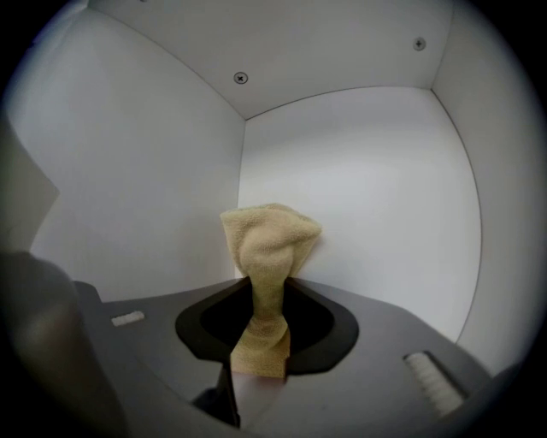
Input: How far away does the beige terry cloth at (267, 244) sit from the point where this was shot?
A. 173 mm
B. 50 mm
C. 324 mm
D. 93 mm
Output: D
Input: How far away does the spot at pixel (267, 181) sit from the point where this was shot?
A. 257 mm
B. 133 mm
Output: B
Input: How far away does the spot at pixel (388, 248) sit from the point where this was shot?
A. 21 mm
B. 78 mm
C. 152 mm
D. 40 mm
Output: B
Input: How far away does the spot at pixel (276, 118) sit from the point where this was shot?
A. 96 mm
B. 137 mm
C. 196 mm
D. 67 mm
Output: B
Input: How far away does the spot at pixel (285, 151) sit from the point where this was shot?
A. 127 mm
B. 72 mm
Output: A
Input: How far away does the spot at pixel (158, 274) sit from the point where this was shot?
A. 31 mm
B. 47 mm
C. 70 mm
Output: C
